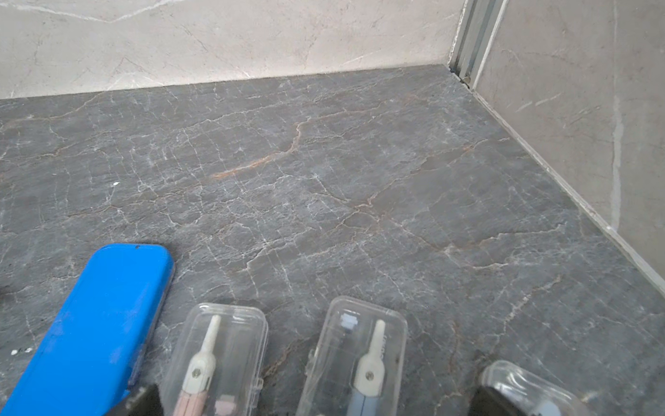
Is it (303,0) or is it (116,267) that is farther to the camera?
(303,0)

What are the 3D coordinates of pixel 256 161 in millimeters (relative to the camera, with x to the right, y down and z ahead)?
(-71, -40, 295)

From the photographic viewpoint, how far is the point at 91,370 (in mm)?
154

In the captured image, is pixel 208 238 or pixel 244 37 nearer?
pixel 208 238

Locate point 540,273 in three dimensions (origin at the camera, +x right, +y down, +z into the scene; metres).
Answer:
(0.142, 0.042, 0.223)

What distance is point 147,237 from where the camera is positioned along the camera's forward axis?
0.231 metres

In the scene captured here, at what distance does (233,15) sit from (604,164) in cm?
41.8

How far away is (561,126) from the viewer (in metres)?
0.336

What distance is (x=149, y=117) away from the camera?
342 millimetres

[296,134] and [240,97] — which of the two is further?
[240,97]

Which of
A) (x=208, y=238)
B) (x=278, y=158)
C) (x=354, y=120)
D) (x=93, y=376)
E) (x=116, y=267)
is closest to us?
(x=93, y=376)

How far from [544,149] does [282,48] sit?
33.1 centimetres

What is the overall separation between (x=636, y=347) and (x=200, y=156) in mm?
343

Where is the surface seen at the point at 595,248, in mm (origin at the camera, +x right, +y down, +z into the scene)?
(194, 28, 241)

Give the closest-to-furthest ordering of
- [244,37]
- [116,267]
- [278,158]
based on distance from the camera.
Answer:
[116,267] < [278,158] < [244,37]

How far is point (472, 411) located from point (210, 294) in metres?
0.160

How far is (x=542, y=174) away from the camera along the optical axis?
11.71 inches

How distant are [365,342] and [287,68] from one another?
0.363m

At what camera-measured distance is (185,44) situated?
400 millimetres

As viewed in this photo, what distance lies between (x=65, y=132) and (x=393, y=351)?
36.7cm

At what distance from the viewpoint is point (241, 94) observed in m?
0.381

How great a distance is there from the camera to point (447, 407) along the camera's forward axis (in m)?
0.164

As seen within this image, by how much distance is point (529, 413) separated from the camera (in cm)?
16.2
